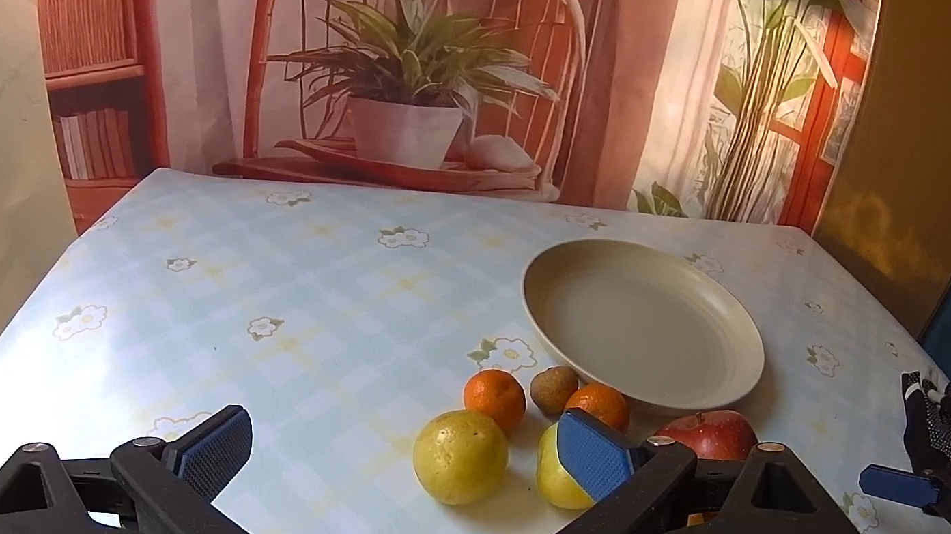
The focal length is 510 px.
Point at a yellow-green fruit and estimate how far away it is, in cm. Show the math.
Pixel: (459, 453)
Edge pixels: (413, 457), (507, 457)
Apparent size = 507 - 413 = 94 px
True size ≈ 4.4 cm
Distance from the camera = focal length × true size / apparent size = 510 × 4.4 / 94 = 23.9 cm
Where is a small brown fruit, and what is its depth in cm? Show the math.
Pixel: (550, 389)
Edge pixels: (538, 407), (567, 366)
Apparent size = √((567 - 538)² + (407 - 366)²) = 50 px
True size ≈ 2.9 cm
Distance from the camera = focal length × true size / apparent size = 510 × 2.9 / 50 = 29.6 cm
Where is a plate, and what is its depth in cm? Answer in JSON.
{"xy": [634, 318], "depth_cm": 36.7}
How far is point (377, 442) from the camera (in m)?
0.271
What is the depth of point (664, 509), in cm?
7.6
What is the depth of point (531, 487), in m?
0.249
